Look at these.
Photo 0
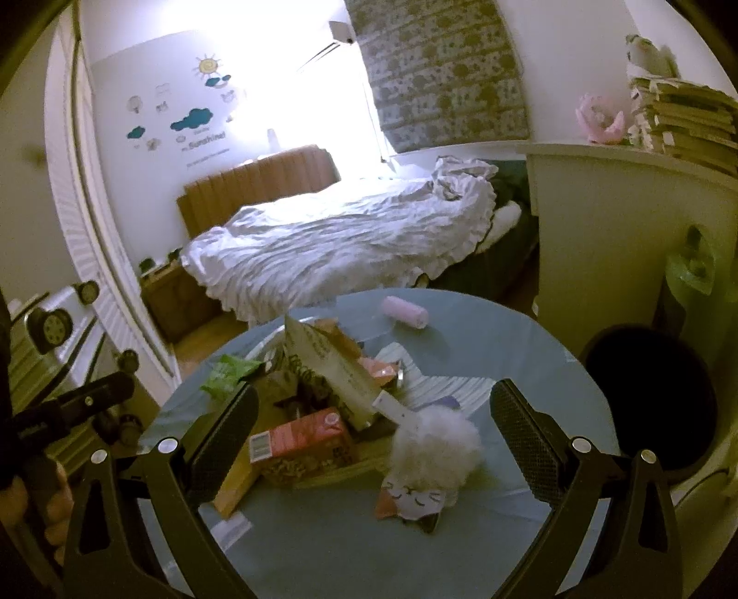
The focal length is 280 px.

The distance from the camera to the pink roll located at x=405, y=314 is 401 mm.
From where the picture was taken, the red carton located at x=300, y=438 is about 213 mm away.
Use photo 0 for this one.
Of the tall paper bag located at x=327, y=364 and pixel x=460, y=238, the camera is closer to the tall paper bag located at x=327, y=364.
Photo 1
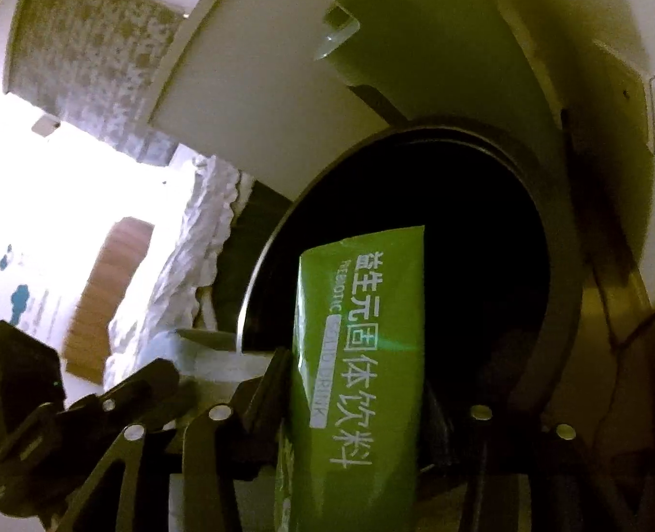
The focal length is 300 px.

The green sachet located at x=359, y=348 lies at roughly 98 mm from the camera.
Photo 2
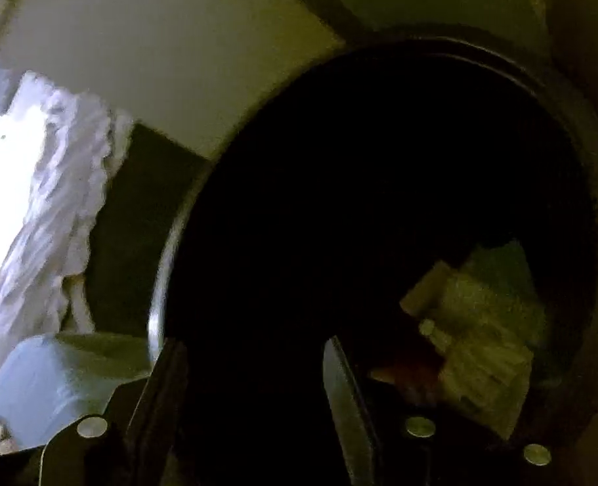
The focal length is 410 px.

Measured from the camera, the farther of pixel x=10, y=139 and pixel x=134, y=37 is pixel x=10, y=139.
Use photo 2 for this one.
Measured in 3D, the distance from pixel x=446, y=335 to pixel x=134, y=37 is 511 mm.
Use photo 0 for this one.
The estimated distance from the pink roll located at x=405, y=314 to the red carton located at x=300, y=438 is 238 mm.
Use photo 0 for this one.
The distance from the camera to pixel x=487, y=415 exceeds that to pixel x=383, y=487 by 47 mm.
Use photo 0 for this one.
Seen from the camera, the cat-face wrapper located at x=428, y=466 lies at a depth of 179 mm.
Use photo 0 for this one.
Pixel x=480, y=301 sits 402 mm from the camera.
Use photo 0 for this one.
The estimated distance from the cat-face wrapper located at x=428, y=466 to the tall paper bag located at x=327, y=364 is 123 mm.
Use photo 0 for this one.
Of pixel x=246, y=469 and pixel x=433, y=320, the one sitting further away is pixel x=433, y=320.
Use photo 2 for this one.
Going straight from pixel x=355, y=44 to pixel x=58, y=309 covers 675 mm.
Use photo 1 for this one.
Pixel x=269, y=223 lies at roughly 954 mm from the camera.
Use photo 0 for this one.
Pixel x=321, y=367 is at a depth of 246 mm.
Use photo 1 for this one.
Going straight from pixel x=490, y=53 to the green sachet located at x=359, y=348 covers 275 mm.
